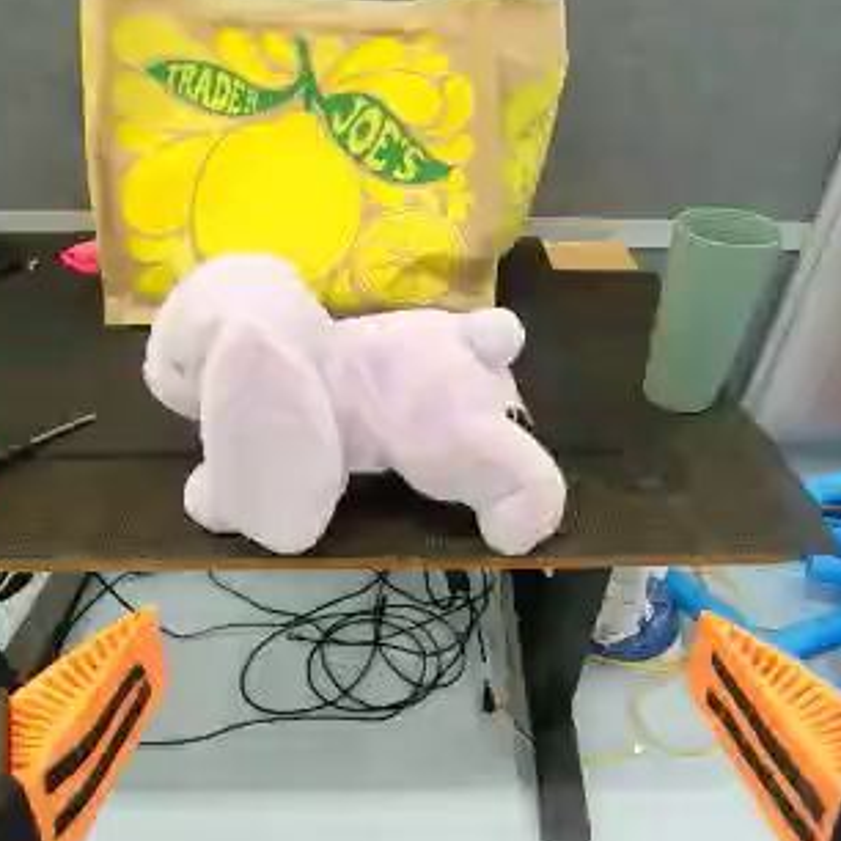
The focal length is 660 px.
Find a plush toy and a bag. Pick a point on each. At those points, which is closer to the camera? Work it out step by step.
Plush toy: at (303, 399), depth ~ 39.7 cm
Bag: at (358, 138), depth ~ 65.6 cm
Comparison: 39.7 < 65.6
Closer: plush toy
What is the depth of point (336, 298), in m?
0.694
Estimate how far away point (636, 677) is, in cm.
109.7
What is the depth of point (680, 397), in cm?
60.6
